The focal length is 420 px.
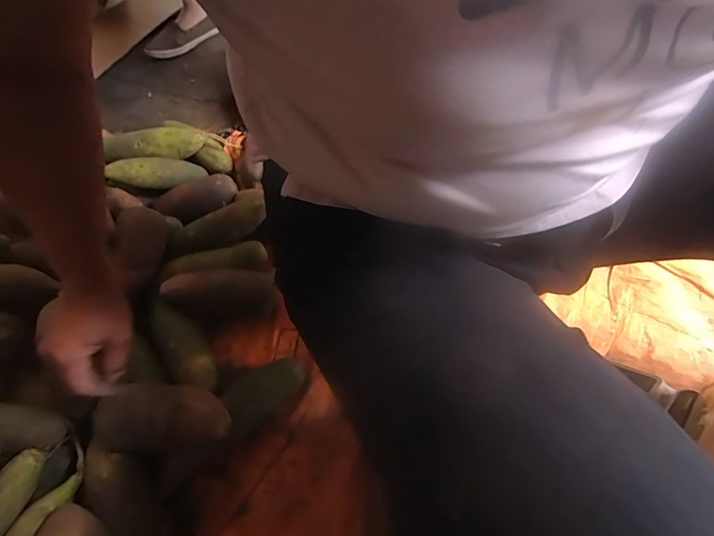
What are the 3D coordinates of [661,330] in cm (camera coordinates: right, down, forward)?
(46.4, 9.6, 63.4)

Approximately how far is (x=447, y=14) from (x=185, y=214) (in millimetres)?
664

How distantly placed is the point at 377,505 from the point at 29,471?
0.40 metres

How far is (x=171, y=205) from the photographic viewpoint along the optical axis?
0.71 m

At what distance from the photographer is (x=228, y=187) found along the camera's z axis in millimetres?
745

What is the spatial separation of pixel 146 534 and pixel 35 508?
0.393 ft

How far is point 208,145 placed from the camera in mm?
789

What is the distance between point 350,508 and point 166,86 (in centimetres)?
99.2

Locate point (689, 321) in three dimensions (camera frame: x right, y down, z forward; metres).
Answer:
(0.513, 0.082, 0.642)

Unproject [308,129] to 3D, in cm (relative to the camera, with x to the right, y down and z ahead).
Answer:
(-2.7, -7.7, 23.2)

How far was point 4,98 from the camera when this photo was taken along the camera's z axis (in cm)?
26.4

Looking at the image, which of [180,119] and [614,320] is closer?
[614,320]

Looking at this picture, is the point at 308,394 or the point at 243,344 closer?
the point at 308,394

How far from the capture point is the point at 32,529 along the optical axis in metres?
0.44

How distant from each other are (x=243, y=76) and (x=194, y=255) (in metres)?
0.45

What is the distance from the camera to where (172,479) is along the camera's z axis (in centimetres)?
50.9

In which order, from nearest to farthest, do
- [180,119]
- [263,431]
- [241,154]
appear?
[263,431], [241,154], [180,119]

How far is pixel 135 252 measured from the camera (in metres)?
0.63

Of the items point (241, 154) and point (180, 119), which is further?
point (180, 119)

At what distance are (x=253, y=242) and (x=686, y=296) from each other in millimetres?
702

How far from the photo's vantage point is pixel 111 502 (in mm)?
474

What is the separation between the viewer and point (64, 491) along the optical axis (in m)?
0.47

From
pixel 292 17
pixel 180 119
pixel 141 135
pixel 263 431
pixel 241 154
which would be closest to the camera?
pixel 292 17
